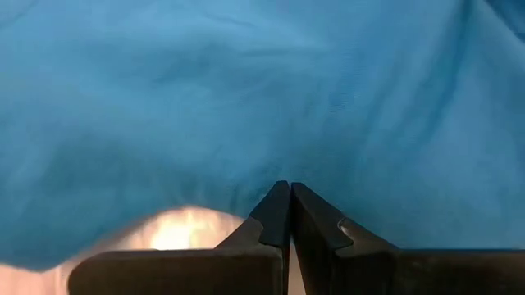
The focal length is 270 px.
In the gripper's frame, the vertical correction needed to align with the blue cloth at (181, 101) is 3.5 centimetres up.
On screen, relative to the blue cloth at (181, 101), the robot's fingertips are lower.
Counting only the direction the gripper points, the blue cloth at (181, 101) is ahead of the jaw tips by 2.4 centimetres.
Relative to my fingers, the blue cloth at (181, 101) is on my left.
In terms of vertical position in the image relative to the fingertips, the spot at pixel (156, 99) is further up.
